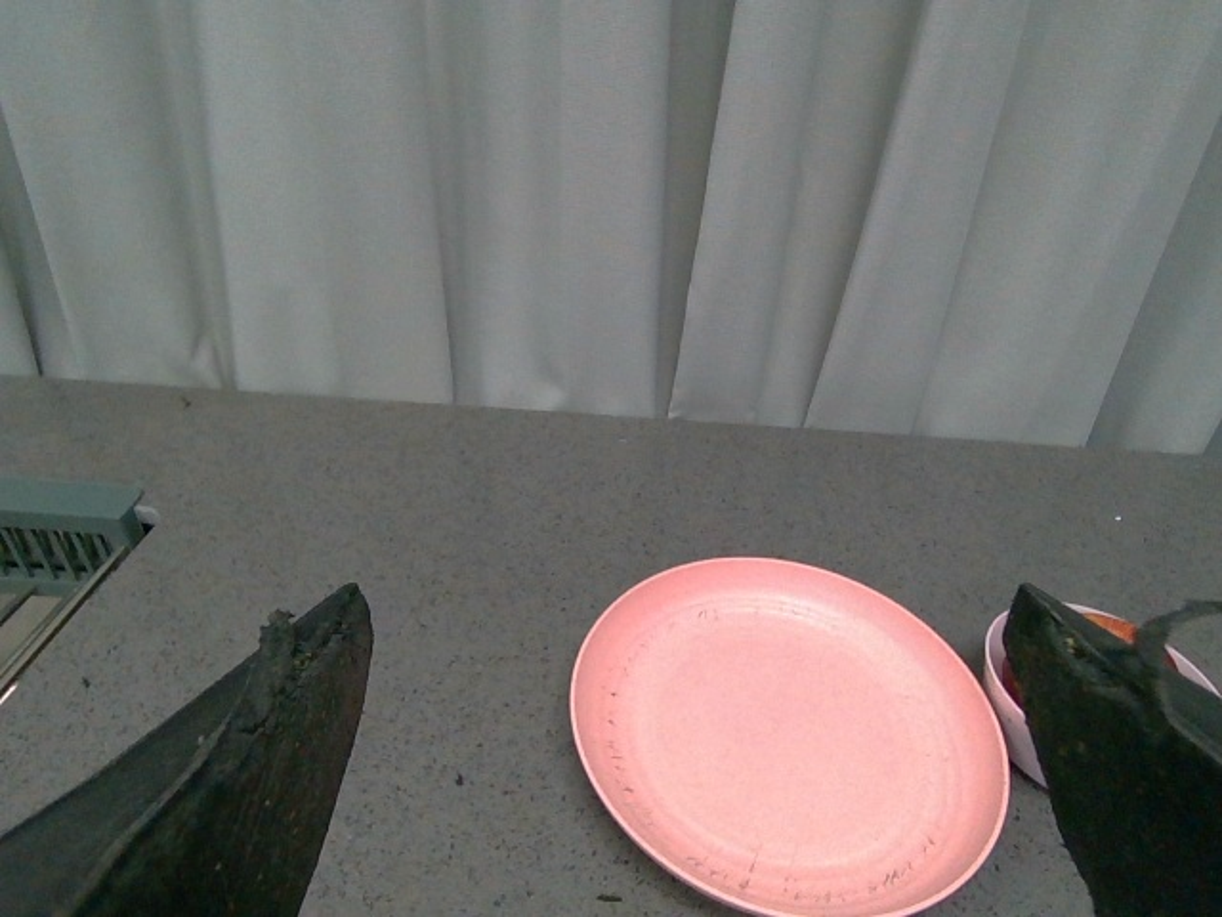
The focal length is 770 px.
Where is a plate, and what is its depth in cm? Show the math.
Pixel: (787, 730)
Edges: (573, 737), (1003, 737)
Size in the image = 1003 − 573 = 430 px
Real size ≈ 22.4 cm
Distance = focal length × real size ÷ size in the image = 770 × 22.4 ÷ 430 = 40.1 cm
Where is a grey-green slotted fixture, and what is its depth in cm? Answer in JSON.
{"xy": [58, 537], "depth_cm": 57.0}
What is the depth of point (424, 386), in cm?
70.7
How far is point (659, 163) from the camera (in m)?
0.580
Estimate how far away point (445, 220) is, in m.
0.628
